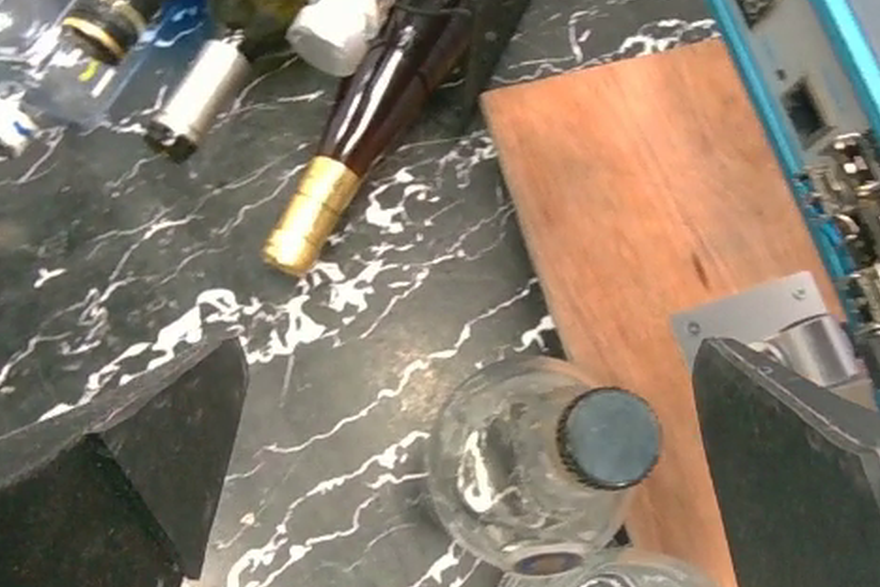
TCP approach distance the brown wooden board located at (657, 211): 0.26m.
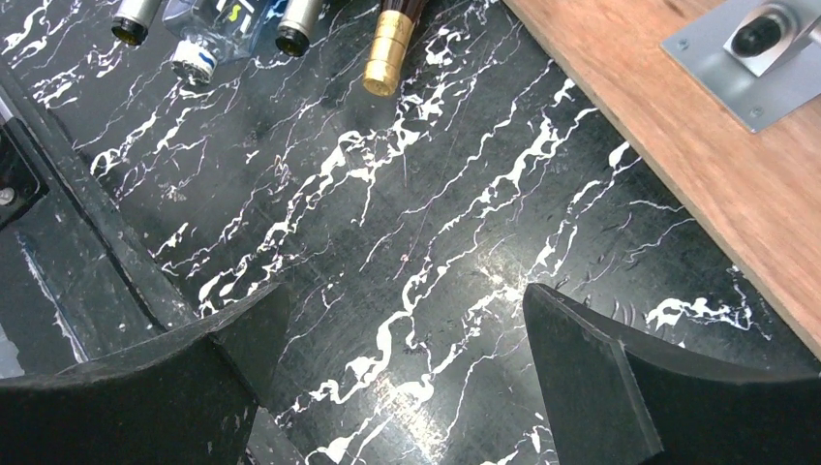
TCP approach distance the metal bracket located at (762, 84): 0.20m.
